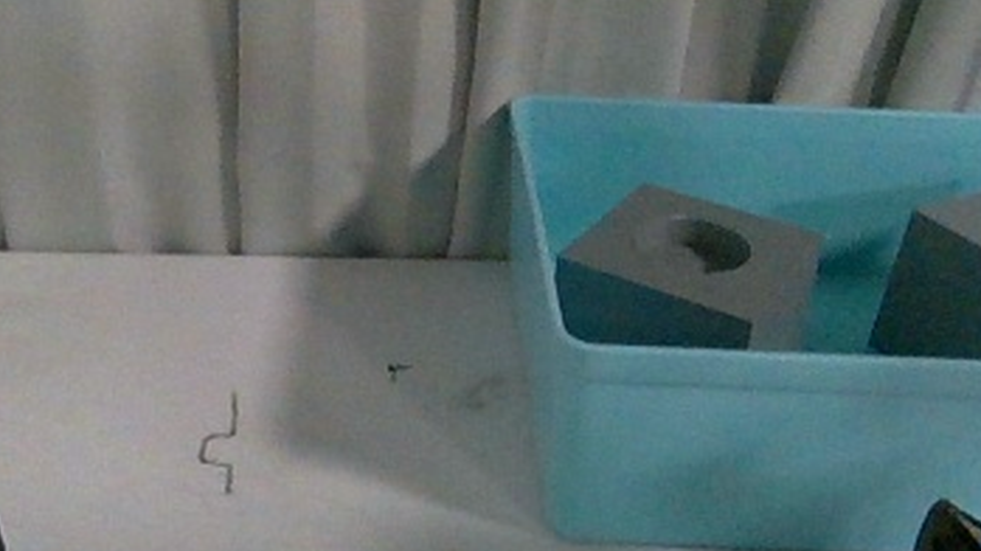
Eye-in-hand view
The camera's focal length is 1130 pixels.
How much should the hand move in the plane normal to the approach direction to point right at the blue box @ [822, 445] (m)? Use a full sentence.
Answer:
The in-plane displacement from the gripper axis to the blue box @ [822, 445] amounts to 0.177 m to the right and 0.197 m down.
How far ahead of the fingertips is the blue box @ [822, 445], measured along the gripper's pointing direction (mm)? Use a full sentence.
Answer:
The forward offset of the blue box @ [822, 445] from the gripper's fingertips along the tool axis is 257 mm.
